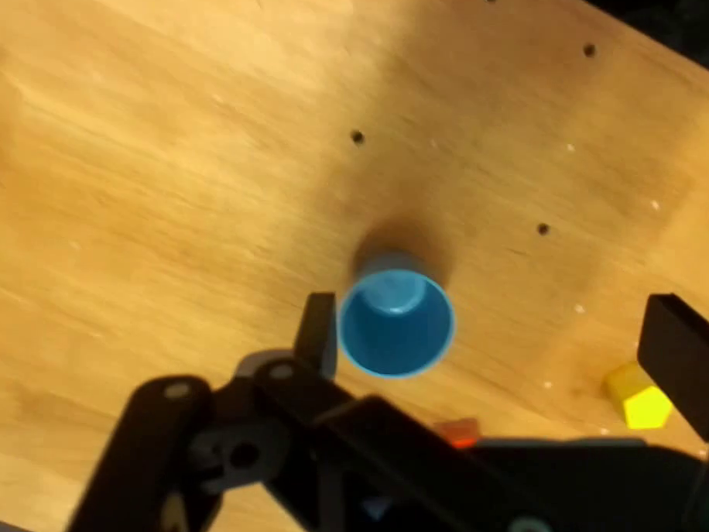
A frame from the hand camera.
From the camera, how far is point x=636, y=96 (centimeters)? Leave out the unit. 40.6
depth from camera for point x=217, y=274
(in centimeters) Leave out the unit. 46.7
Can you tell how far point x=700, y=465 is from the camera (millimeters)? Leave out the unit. 86
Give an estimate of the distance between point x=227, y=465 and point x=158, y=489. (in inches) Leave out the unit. 1.2
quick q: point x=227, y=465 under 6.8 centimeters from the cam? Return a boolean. False
